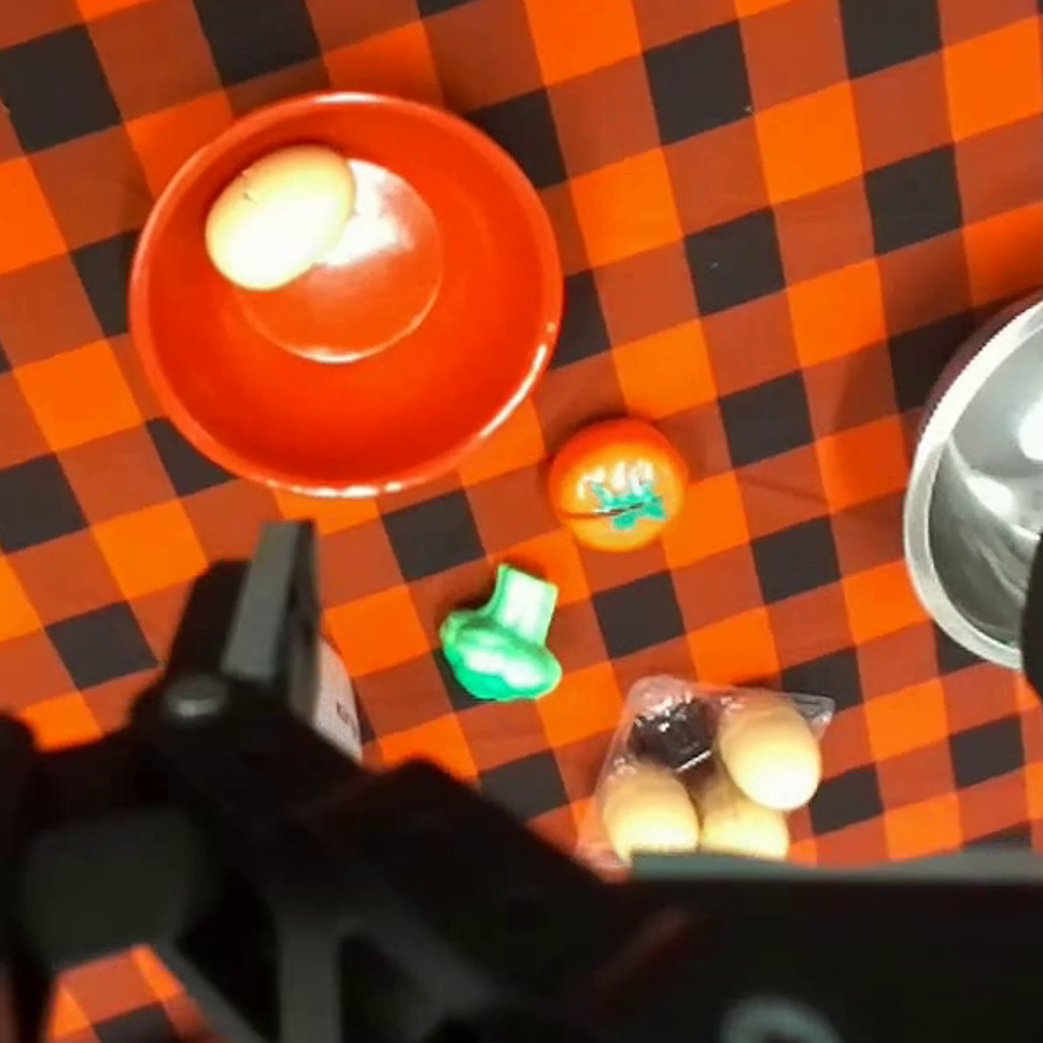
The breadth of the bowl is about 0.166 m.
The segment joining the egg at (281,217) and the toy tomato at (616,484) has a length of 0.185 m.
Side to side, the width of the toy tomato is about 0.059 m.
